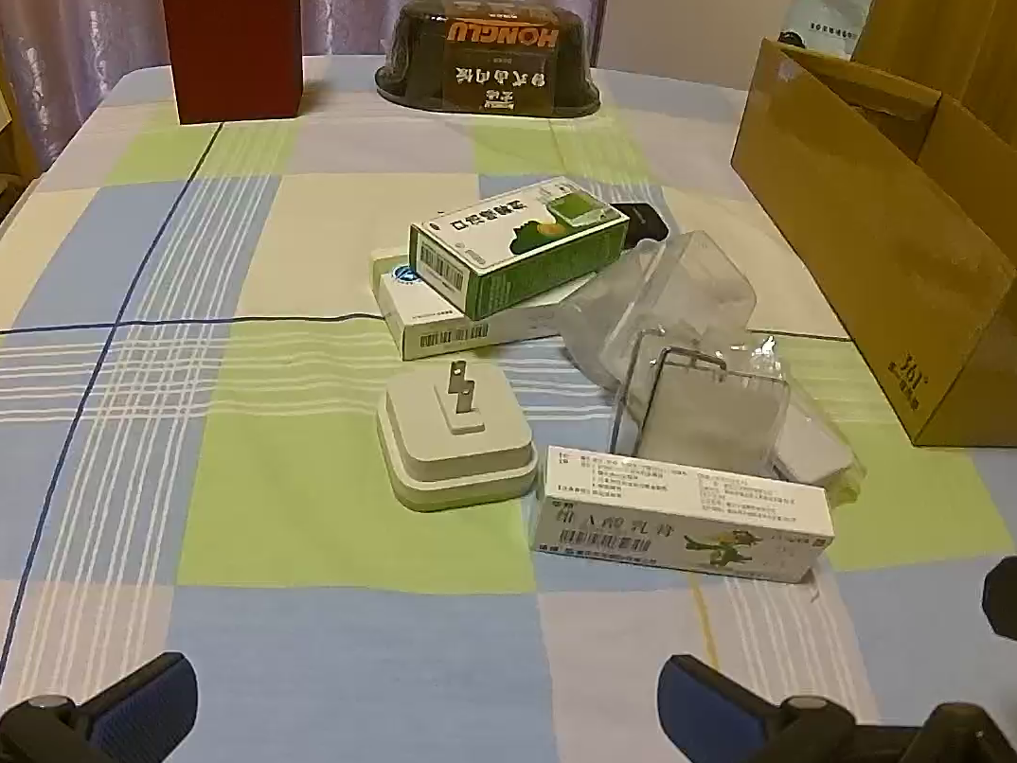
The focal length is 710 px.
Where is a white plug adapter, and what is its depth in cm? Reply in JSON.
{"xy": [453, 429], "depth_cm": 29.2}
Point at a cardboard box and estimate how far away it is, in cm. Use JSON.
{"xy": [1000, 322], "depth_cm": 26.5}
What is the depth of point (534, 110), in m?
0.56
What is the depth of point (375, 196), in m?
0.46
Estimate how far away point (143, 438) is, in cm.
32.1
